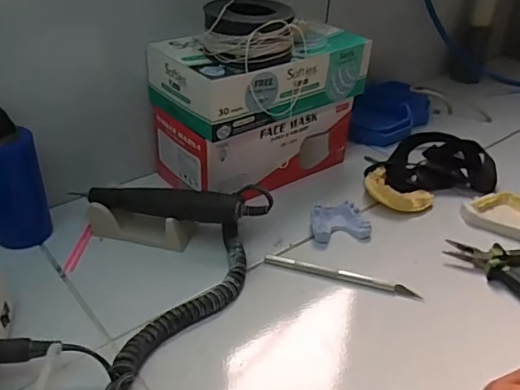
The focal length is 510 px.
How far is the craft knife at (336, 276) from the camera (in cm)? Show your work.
Opposite edges: (265, 256), (418, 294)
Real size across the view ≈ 13.8 cm
Size in pixels = sqrt((418 - 265)^2 + (294 - 256)^2) = 158 px
Depth = focal length * real size / size in pixels = 510 * 13.8 / 158 = 44.5 cm
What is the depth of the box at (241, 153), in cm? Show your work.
Opposite edges: (156, 151), (346, 143)
Real size across the view ≈ 21.1 cm
Size in pixels = sqrt((346 - 156)^2 + (151 - 143)^2) = 190 px
Depth = focal length * real size / size in pixels = 510 * 21.1 / 190 = 56.6 cm
